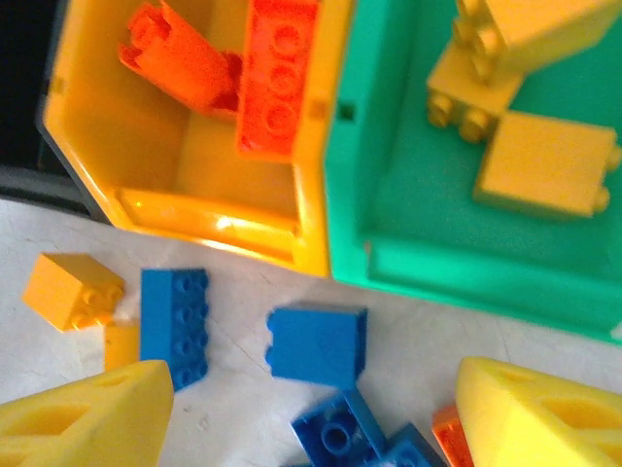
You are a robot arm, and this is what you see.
The surface at (100, 106) appears at a camera distance of 168 mm.
Judging by eye, the surface at (417, 125) is 185 mm from the camera.
Weighing the surface at (233, 55) against the surface at (351, 142) for camera distance, the nearer is the surface at (351, 142).
In camera coordinates, the surface at (325, 29) has a depth of 124 mm.
